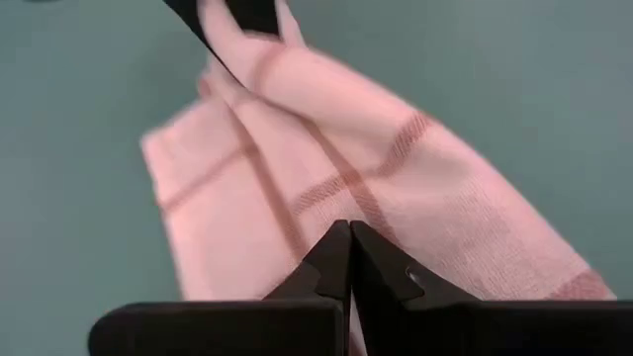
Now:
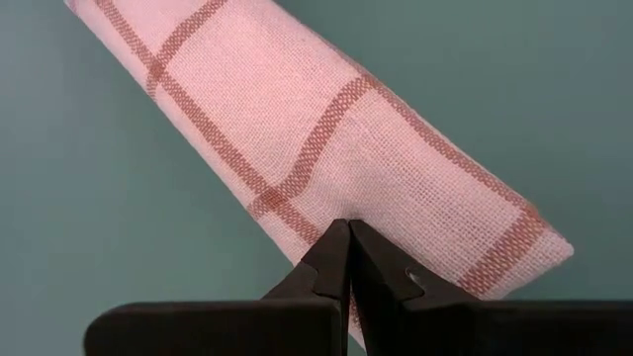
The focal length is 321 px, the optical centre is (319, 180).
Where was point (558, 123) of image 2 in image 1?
out of view
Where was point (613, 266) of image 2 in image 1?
out of view
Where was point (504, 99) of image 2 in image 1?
hidden
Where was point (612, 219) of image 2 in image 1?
out of view
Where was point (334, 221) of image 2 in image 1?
moved
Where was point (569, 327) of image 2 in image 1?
on the gripper
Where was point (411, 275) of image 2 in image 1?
on the gripper
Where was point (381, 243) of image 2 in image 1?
on the gripper
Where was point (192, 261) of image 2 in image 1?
out of view
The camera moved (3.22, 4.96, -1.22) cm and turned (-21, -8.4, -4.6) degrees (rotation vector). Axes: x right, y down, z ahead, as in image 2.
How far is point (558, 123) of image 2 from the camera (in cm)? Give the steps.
In image 1: out of view, so can't triangulate
Estimated depth: about 11.6 cm
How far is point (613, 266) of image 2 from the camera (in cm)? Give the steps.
In image 1: out of view, so can't triangulate
Estimated depth: about 10.6 cm
